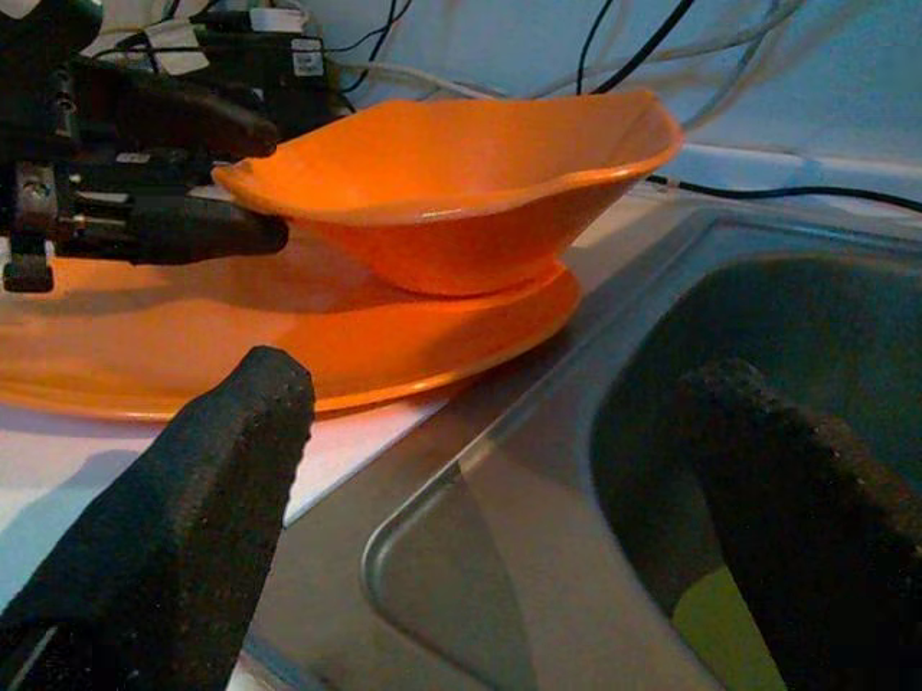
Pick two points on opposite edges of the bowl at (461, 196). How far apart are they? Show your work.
Actual span: about 14.8 cm
Endpoints: (248, 206), (625, 190)
Span in pixels = sqrt((625 - 248)^2 + (206 - 190)^2) = 377 px
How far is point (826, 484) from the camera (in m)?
0.068
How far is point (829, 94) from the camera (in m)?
0.415
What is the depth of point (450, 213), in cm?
18.7
